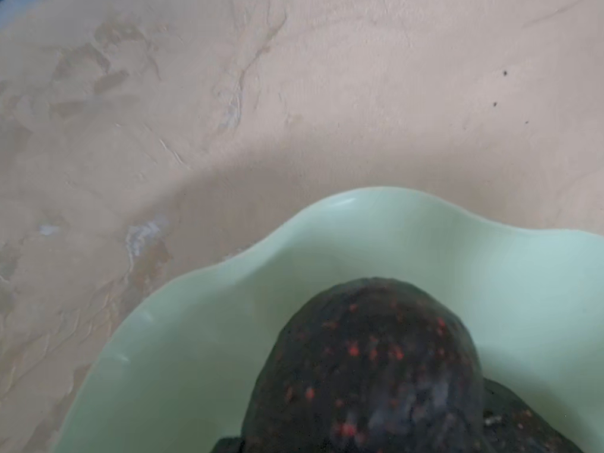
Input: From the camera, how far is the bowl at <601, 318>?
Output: 11.0 cm
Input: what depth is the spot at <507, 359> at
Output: 13.7 cm
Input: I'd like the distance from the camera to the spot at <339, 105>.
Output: 19.4 cm
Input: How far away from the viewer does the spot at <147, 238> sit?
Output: 19.8 cm
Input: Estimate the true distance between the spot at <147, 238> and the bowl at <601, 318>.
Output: 18.5 cm
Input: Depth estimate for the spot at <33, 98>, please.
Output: 22.5 cm
